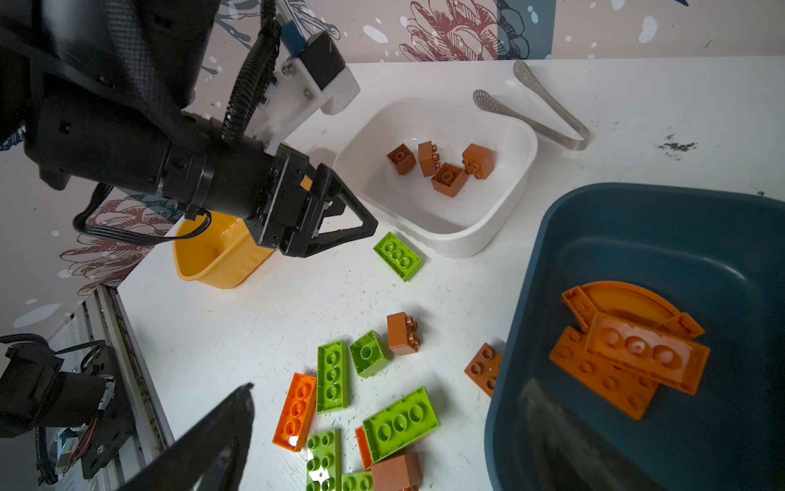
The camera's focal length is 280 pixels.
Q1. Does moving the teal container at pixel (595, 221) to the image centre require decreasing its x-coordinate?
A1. yes

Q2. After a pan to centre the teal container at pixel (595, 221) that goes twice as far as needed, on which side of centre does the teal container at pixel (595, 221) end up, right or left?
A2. left

